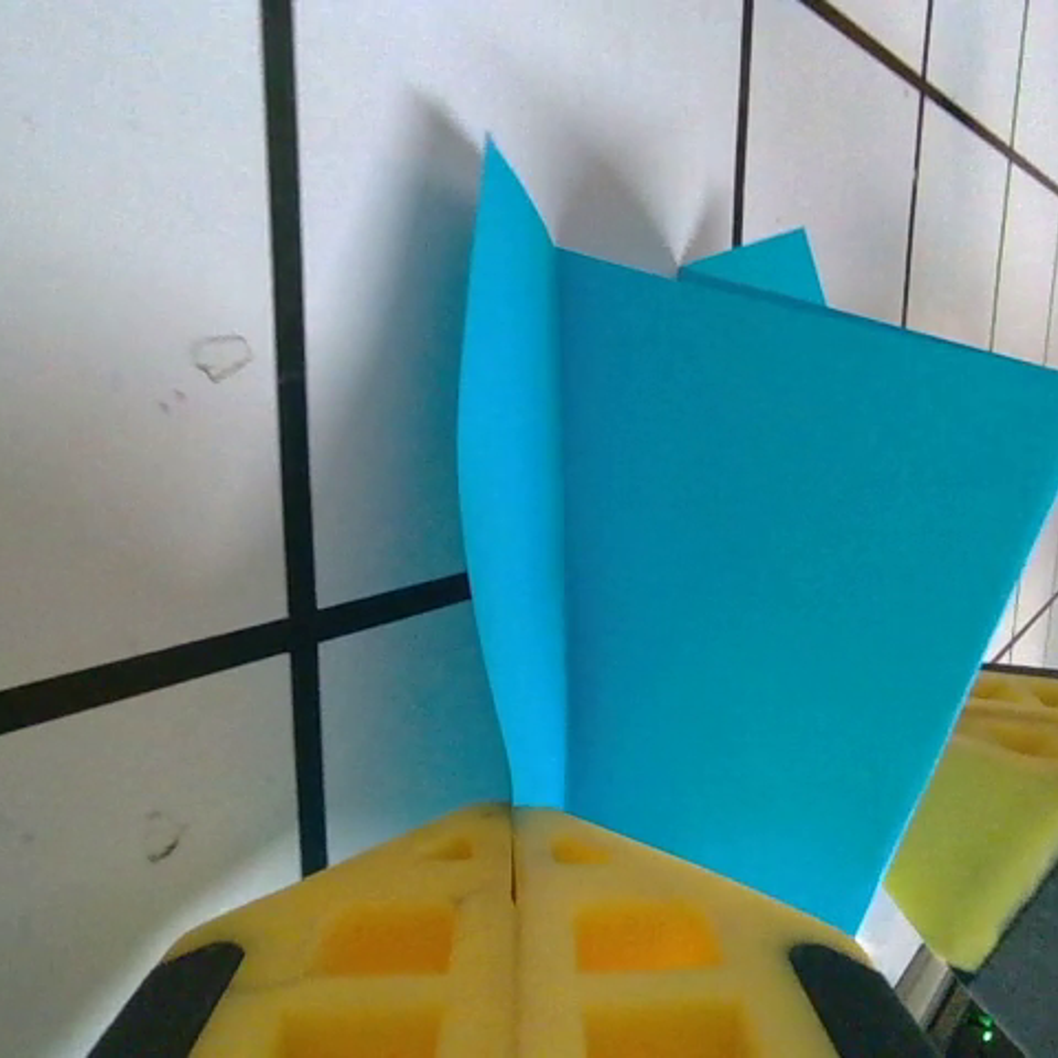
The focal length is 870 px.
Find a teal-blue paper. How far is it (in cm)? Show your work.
Location: (754, 508)
Edges: (459, 443), (983, 647)
Apparent size = √((983 − 459)² + (647 − 443)²) = 562 px
Physical size ≈ 6.9 cm
Distance = focal length × physical size ÷ apparent size = 870 × 6.9 ÷ 562 = 10.7 cm
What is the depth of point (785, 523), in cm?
11.1
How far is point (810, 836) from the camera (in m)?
0.118
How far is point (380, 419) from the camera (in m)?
0.102
